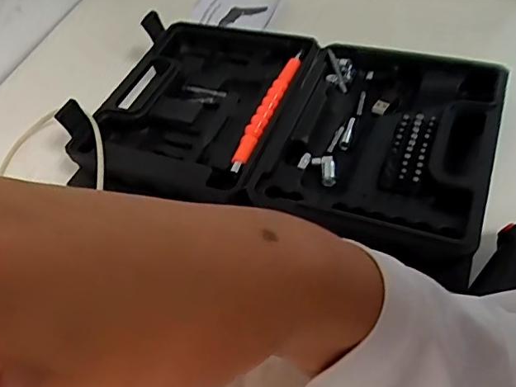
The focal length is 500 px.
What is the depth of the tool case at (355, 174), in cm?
44.5
